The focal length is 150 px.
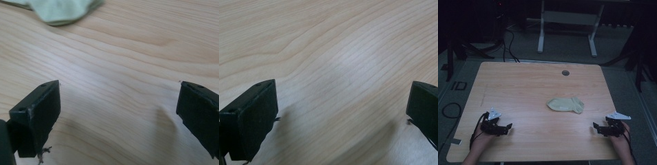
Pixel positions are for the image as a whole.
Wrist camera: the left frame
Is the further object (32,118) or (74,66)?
(74,66)

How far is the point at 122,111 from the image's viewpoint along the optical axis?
113mm

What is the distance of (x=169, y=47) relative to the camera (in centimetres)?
14.4

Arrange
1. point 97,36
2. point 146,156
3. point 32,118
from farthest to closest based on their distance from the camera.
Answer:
point 97,36, point 146,156, point 32,118

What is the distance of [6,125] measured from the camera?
0.059 metres

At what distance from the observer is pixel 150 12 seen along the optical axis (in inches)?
6.60

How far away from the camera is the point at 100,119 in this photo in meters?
0.110

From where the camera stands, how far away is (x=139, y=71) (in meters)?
0.130

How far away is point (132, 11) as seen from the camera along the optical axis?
16.8cm

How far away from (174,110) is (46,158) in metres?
0.097

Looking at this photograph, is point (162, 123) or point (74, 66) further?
point (74, 66)

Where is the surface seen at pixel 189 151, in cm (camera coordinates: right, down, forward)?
(5.4, 4.6, 10.1)

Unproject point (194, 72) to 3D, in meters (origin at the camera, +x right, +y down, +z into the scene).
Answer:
(0.073, -0.009, 0.131)

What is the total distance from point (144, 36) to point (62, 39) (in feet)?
0.267

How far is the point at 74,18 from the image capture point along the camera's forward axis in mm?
153

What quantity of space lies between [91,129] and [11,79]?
8.2 cm
